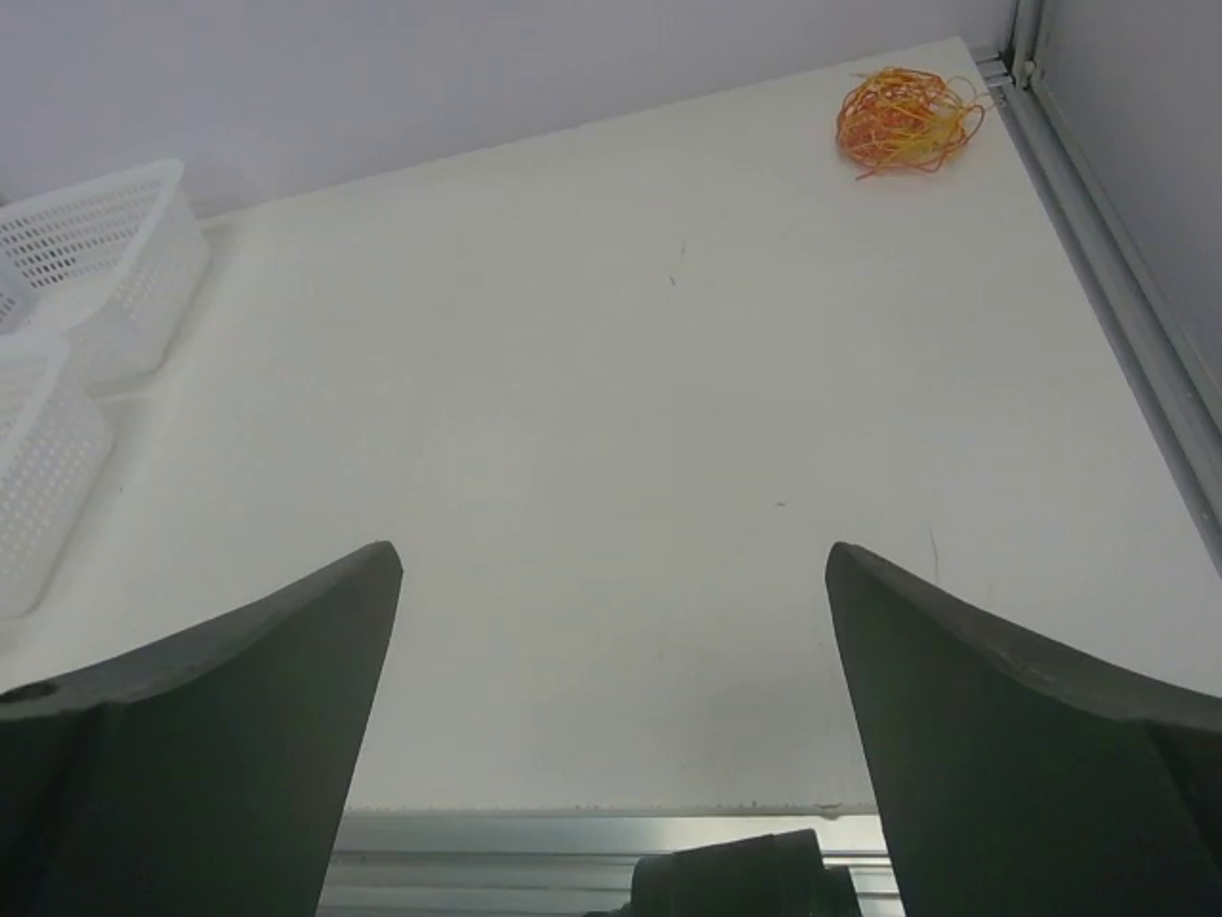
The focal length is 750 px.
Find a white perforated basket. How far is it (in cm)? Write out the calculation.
Position in the image: (52, 430)
Edges: (55, 337), (55, 562)
Size in pixels = 562 - 337 = 225 px
Real size ~ 19.9 cm
Depth = focal length * real size / size in pixels = 750 * 19.9 / 225 = 66.3 cm
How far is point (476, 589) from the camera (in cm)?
50.6
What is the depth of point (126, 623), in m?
0.575
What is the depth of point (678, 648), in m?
0.444
